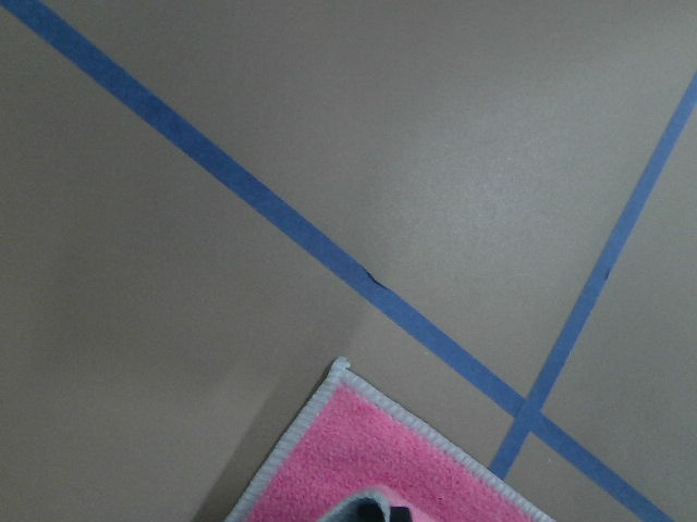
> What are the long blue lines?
They look like strips of blue tape stuck to the surface.
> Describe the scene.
A plain greyish surface is marked with strips of blue tape that cross toward the lower right. A pink cloth with a pale edge lies at the bottom, partly out of view.
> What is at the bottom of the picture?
It is a pink cloth with a pale stitched border, like a small towel.
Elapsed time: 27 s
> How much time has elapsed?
27 seconds have elapsed.
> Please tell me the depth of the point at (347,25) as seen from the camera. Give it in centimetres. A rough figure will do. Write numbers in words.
twenty-two centimetres
